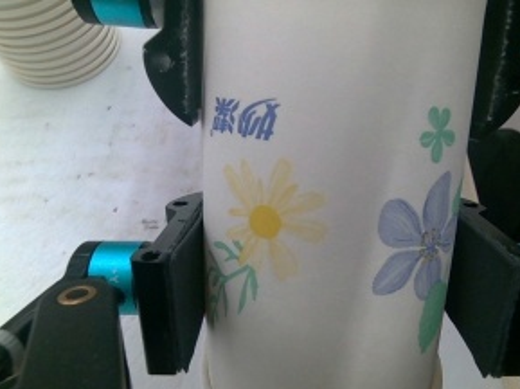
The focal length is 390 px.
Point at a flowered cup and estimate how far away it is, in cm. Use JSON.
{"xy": [340, 76], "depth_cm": 5.6}
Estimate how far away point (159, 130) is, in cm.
22.5
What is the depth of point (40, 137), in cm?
22.3
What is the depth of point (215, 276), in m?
0.076
